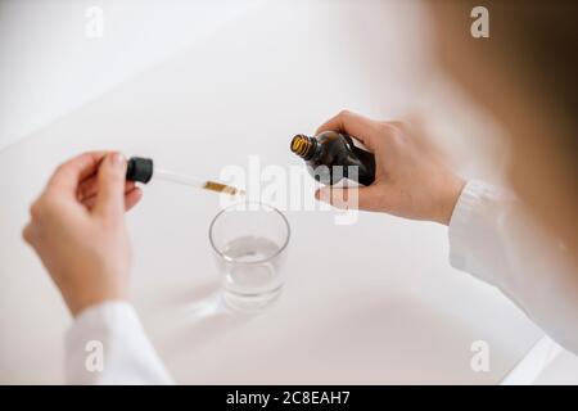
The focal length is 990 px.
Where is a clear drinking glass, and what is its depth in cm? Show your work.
Location: (251, 253)
Edges: (249, 202), (252, 311)
Size in the image = √((252 − 249)² + (311 − 202)²) = 109 px
Real size ≈ 9.3 cm
Distance = focal length × real size ÷ size in the image = 990 × 9.3 ÷ 109 = 84.5 cm
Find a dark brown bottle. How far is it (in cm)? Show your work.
Location: (333, 157)
Edges: (292, 143), (374, 171)
Size in the image = √((374 − 292)² + (171 − 143)²) = 87 px
Real size ≈ 7.4 cm
Distance = focal length × real size ÷ size in the image = 990 × 7.4 ÷ 87 = 84.2 cm
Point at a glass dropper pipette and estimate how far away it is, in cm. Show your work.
Location: (149, 171)
Edges: (127, 166), (244, 193)
Size in the image = √((244 − 127)² + (193 − 166)²) = 120 px
Real size ≈ 9.5 cm
Distance = focal length × real size ÷ size in the image = 990 × 9.5 ÷ 120 = 78.4 cm
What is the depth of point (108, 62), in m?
1.087
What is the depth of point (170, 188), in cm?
93.1
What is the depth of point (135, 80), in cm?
103.3
